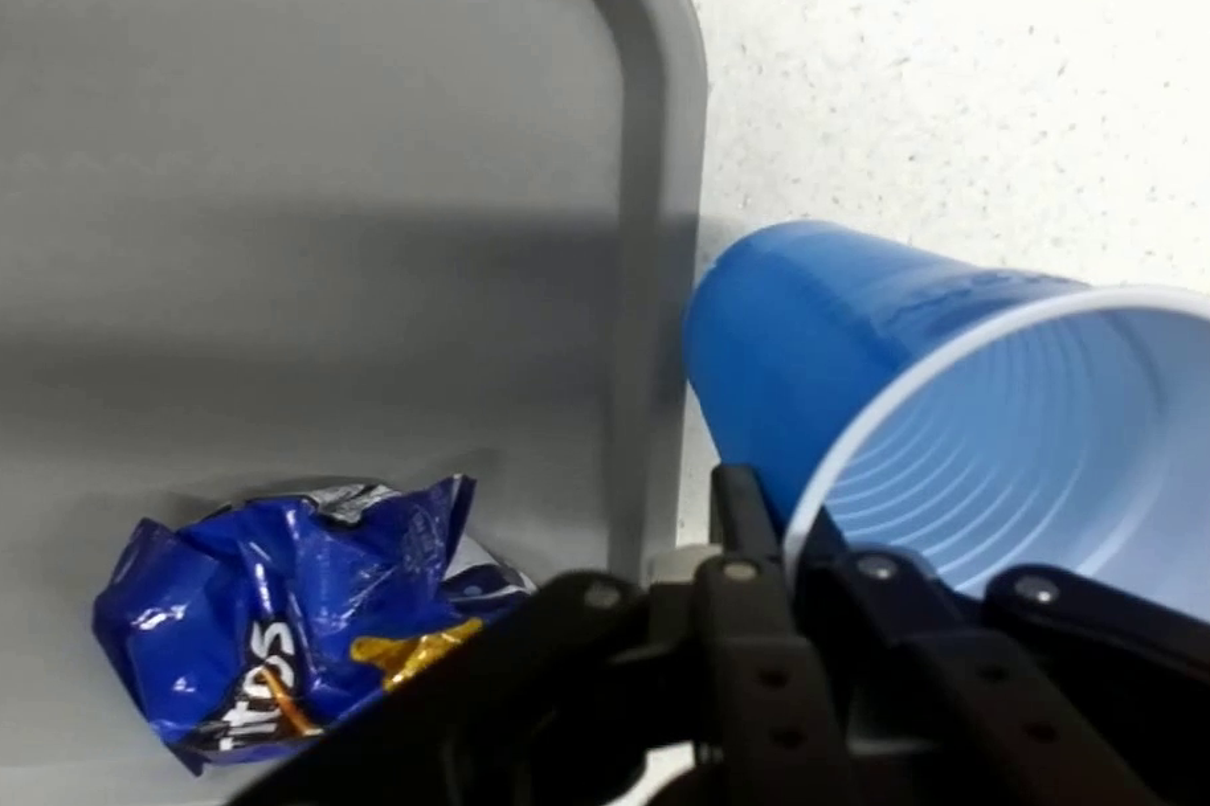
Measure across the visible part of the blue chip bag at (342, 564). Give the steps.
Physical size ≈ 11.2 cm
Endpoints: (127, 687), (472, 490)
Size in the image = √((472 - 127)² + (687 - 490)²) = 397 px
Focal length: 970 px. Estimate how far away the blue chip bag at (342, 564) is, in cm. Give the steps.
Depth = focal length · physical size / size in the image = 970 · 11.2 / 397 = 27.4 cm
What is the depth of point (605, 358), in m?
0.303
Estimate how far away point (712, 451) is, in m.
0.325
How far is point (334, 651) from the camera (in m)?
0.270
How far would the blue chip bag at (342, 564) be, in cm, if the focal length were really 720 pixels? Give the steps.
Depth = focal length · physical size / size in the image = 720 · 11.2 / 397 = 20.3 cm
